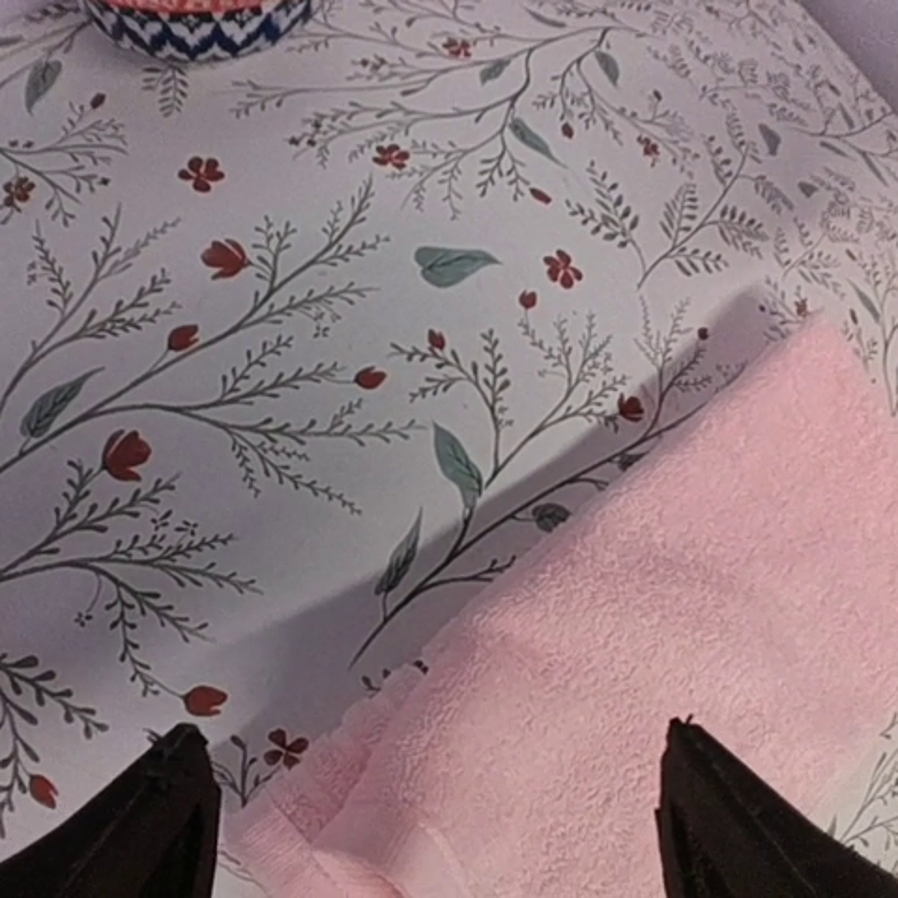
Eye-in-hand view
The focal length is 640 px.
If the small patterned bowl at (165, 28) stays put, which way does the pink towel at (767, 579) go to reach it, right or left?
Left
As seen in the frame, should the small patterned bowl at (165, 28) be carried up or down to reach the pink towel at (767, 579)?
Down
